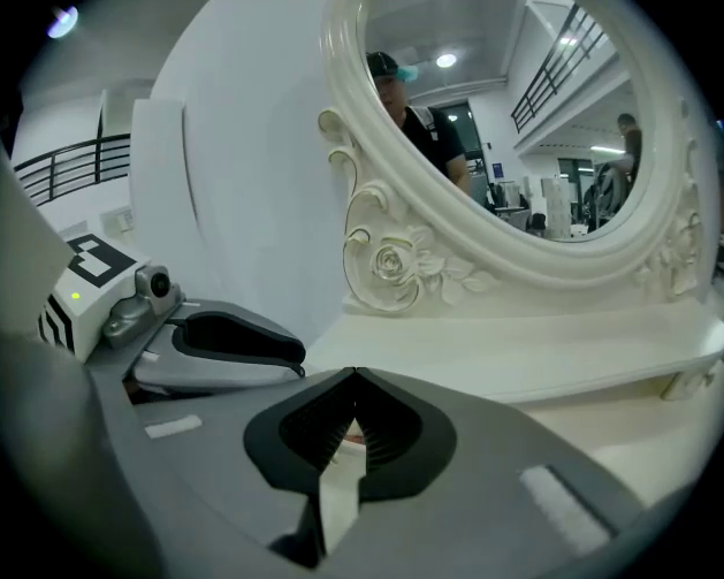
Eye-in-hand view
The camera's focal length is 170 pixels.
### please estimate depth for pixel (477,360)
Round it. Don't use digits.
sixteen centimetres

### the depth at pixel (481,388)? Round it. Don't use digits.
thirteen centimetres

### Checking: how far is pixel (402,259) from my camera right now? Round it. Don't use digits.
twenty-one centimetres

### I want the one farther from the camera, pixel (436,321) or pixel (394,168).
pixel (436,321)

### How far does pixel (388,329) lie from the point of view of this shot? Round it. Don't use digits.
twenty-six centimetres

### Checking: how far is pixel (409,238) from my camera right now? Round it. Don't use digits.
twenty-one centimetres

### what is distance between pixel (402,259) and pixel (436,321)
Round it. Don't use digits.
eleven centimetres

